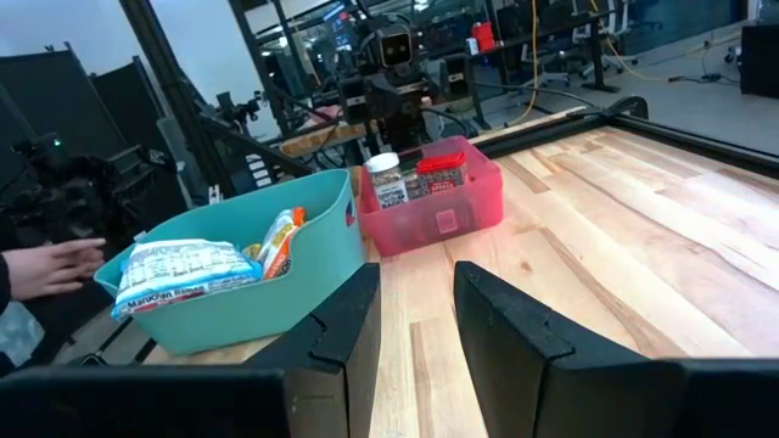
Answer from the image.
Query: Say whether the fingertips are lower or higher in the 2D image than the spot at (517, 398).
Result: higher
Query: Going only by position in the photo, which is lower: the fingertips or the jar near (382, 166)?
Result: the fingertips
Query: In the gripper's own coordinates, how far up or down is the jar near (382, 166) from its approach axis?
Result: down 6.8 centimeters
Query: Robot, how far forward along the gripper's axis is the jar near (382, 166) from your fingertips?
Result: 43.1 centimeters
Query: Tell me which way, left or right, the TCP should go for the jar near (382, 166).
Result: left
